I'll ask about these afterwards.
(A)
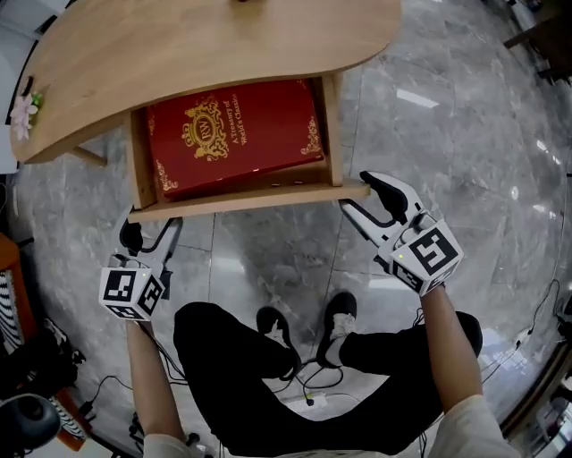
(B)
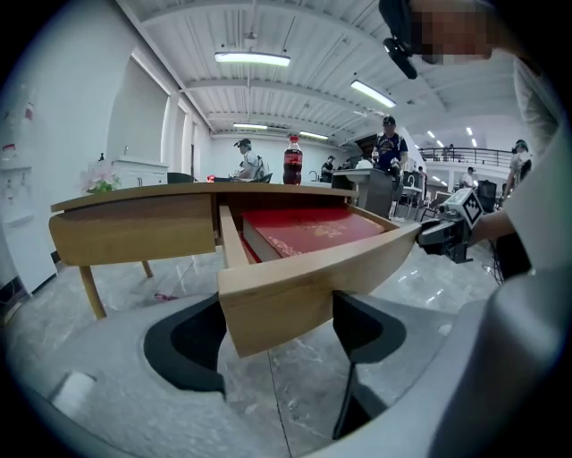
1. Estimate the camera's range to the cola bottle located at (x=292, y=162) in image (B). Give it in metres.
0.40 m.
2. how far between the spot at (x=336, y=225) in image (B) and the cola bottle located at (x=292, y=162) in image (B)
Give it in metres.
0.26 m.
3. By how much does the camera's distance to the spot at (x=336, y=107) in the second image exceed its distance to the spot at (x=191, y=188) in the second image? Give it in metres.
2.90 m.
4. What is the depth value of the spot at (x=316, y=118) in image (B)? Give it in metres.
3.92 m.
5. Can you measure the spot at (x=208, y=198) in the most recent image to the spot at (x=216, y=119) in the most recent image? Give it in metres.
5.32 m.
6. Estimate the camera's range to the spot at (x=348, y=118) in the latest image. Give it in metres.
3.55 m.
